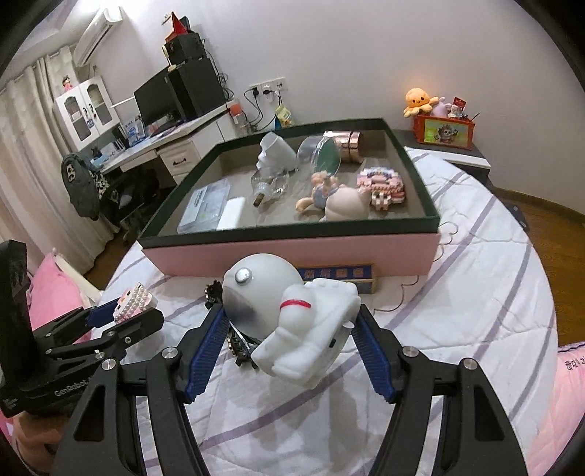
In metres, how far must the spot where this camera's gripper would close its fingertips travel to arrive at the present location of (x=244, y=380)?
0.065

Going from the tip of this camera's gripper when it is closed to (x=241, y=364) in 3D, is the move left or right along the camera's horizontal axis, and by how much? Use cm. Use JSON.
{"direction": "left", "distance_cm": 3.5}

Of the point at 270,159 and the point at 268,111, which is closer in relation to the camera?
the point at 270,159

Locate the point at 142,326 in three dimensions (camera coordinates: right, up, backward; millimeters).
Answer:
(-103, -54, -130)

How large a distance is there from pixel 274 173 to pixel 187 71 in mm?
1181

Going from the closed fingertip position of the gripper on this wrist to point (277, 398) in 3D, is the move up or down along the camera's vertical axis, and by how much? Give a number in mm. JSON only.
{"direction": "down", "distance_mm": 61}

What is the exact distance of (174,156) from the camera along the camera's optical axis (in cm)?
106.3

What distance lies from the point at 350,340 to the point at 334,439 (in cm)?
7.0

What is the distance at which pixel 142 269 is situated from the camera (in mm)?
254

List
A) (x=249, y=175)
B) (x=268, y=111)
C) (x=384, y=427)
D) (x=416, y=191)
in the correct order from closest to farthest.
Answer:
(x=384, y=427) → (x=416, y=191) → (x=249, y=175) → (x=268, y=111)

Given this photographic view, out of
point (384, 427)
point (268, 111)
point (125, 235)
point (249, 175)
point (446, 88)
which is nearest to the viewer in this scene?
point (384, 427)

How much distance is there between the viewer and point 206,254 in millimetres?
188

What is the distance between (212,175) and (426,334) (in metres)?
0.346

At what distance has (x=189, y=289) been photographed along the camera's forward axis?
211 mm

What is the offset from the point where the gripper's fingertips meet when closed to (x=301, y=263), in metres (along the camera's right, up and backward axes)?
(0.009, 0.027, -0.043)

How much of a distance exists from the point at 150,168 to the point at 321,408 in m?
2.315

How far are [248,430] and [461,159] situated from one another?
1.180 metres

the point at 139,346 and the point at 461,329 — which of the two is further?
the point at 139,346

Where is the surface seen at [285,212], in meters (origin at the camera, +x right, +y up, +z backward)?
(-0.002, 0.043, -0.249)

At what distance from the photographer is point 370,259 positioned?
156 millimetres

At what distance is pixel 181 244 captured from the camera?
187 mm

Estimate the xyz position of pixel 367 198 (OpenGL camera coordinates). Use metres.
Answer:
(0.069, 0.046, -0.183)

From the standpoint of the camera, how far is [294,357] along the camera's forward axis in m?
0.071

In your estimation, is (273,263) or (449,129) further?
(449,129)

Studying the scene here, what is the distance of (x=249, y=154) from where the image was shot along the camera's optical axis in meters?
0.345

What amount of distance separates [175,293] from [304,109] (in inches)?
52.48

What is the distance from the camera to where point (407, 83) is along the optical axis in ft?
2.738
